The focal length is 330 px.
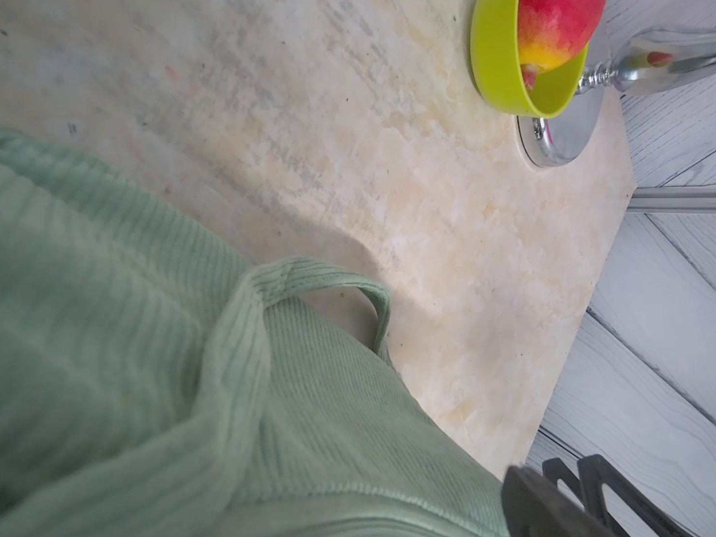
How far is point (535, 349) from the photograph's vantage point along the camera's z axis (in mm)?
469

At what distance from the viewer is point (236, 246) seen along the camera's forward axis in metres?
0.181

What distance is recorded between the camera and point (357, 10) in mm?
207

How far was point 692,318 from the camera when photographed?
0.513 m

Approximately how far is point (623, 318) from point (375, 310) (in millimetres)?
529

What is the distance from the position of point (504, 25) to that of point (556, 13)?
34mm

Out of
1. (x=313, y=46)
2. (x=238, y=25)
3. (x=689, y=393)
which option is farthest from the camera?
(x=689, y=393)

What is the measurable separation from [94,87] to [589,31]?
29.3 centimetres

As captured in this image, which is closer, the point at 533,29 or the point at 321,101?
the point at 321,101

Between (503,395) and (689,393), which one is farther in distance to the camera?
(689,393)

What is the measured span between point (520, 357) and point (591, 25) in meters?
0.339

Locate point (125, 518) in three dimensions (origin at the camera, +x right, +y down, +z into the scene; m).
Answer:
(-0.050, 0.050, 0.064)

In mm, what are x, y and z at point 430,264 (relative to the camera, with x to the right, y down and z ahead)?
(63, -2, 290)

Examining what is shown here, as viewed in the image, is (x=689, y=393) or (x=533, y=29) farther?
(x=689, y=393)

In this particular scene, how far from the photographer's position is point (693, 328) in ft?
1.663

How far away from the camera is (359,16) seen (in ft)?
0.684

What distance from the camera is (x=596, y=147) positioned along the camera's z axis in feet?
1.538

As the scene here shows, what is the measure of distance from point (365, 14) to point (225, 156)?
0.123 metres

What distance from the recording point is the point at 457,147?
11.28 inches

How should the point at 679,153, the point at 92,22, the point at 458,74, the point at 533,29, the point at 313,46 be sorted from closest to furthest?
the point at 92,22 < the point at 313,46 < the point at 533,29 < the point at 458,74 < the point at 679,153

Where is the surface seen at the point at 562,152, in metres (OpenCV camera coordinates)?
(0.212, -0.112, 0.362)

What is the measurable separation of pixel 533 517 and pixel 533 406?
0.514 m

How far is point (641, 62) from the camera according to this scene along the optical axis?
11.75 inches
